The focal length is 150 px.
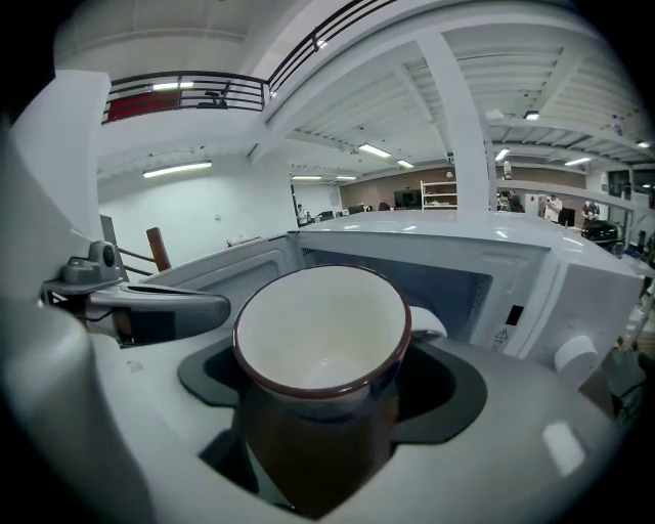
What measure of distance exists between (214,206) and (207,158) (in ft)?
3.35

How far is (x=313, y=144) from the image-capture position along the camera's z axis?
262.8 cm

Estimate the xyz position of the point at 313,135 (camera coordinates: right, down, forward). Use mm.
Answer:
(-248, -2311, 2504)

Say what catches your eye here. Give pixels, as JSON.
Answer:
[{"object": "cup", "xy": [321, 329]}]

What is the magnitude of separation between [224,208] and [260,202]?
0.80 m

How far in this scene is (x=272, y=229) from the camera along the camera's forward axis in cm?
352.6

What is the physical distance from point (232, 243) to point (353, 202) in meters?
3.98

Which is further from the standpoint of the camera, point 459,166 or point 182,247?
point 182,247

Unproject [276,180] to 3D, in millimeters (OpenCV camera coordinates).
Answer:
(-1201, -1838, 3419)

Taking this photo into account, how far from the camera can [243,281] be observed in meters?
0.23

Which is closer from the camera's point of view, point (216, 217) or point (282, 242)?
point (282, 242)

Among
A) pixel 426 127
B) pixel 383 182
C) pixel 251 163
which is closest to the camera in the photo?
pixel 426 127

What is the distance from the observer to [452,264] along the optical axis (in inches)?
4.41

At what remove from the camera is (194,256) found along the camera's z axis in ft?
8.13

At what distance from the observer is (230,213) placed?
2.84m

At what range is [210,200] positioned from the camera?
2534mm

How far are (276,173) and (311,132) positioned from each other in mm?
1367

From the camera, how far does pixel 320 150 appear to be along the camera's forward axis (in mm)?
3347
